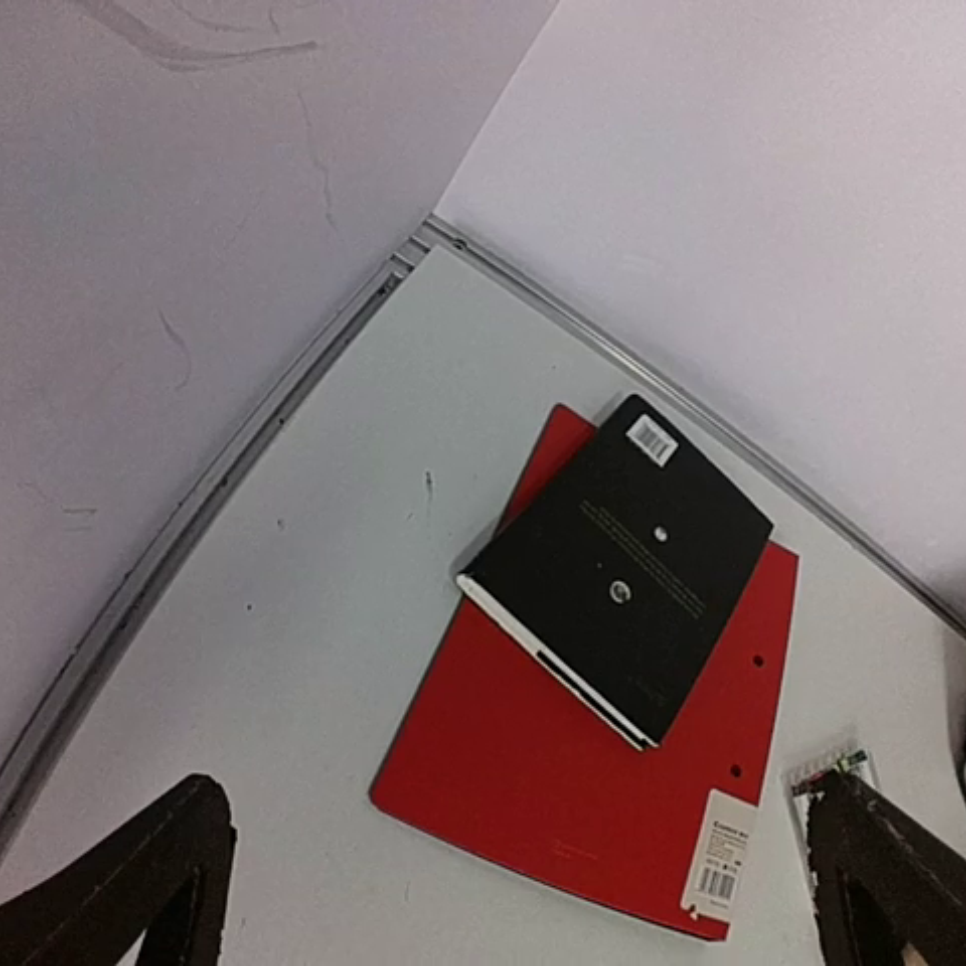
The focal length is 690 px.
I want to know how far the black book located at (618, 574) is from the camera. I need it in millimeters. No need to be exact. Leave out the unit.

424

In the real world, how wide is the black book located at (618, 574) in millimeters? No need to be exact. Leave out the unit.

151

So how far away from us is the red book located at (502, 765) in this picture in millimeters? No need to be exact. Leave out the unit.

349

